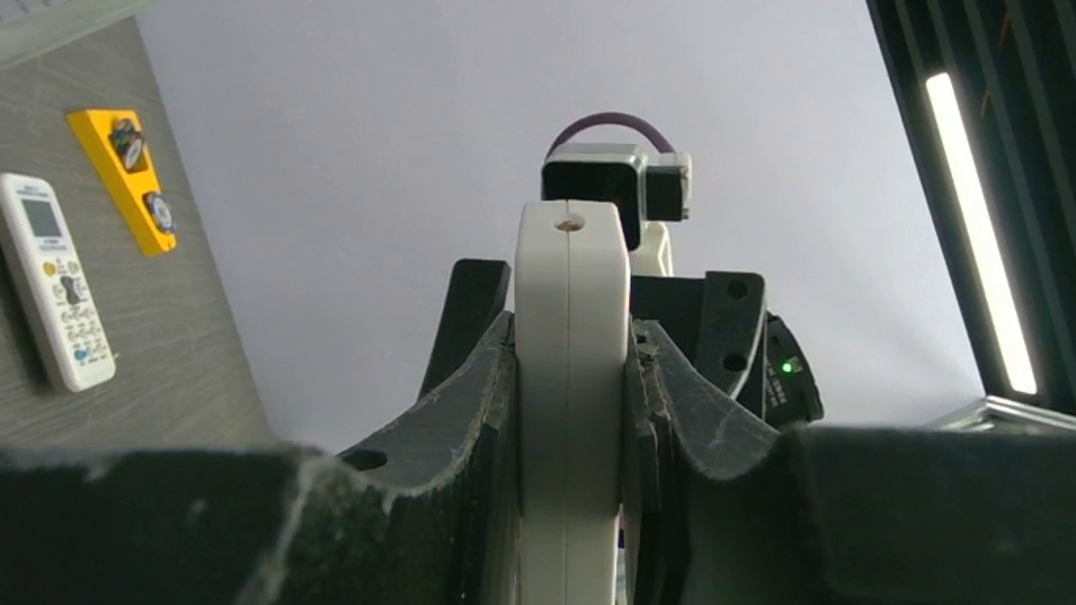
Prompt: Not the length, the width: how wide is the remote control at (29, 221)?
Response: 0.04m

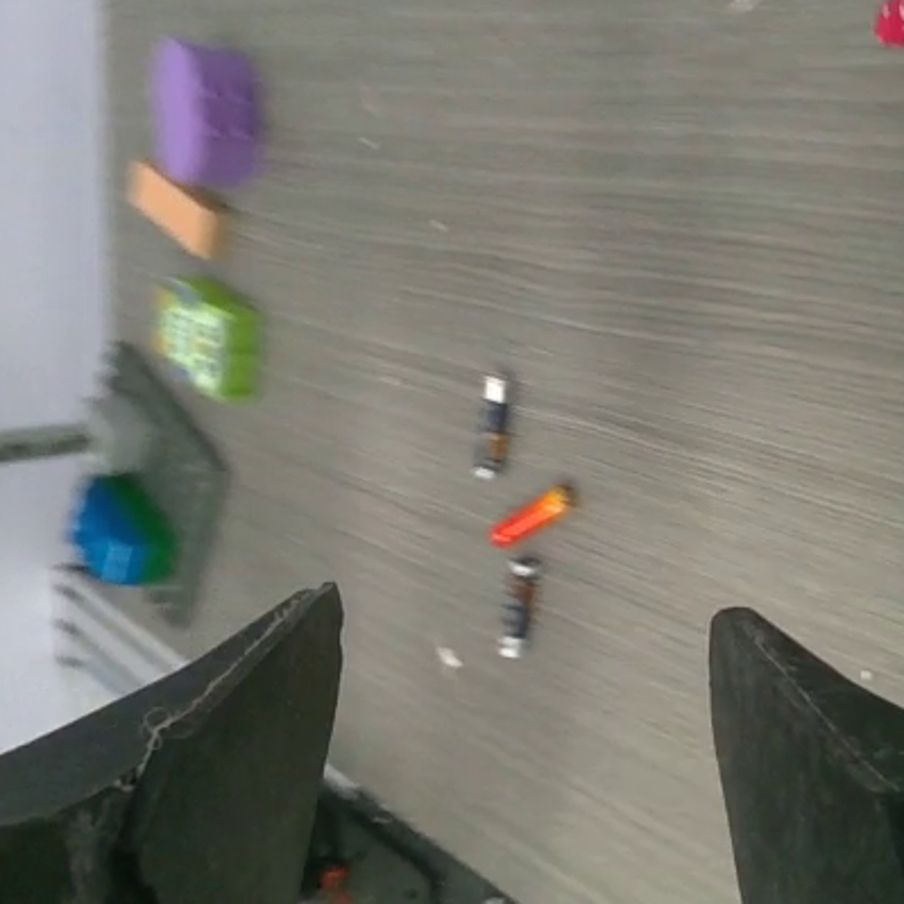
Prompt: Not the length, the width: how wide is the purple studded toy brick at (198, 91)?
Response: 0.05m

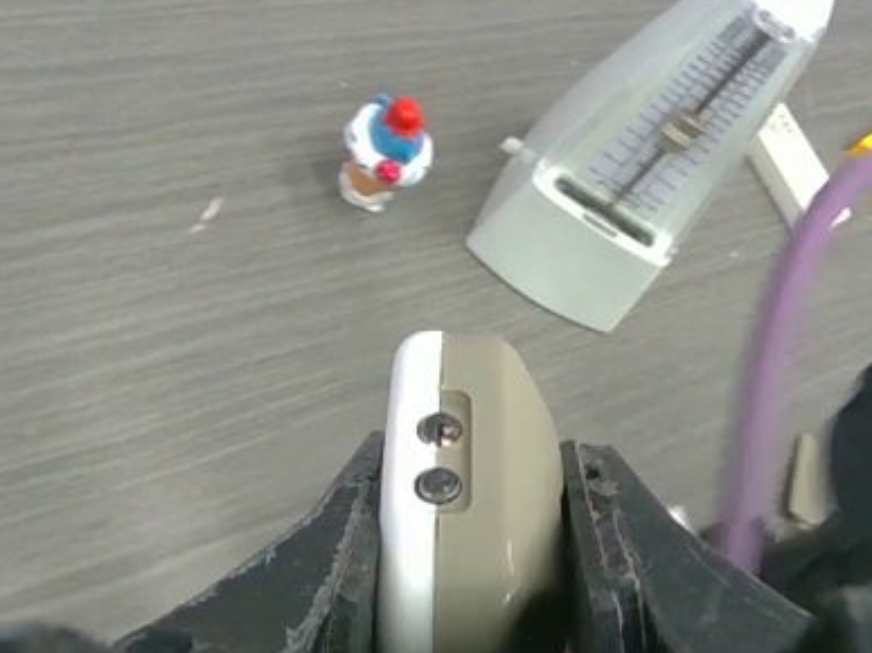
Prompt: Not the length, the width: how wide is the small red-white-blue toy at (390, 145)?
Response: 0.04m

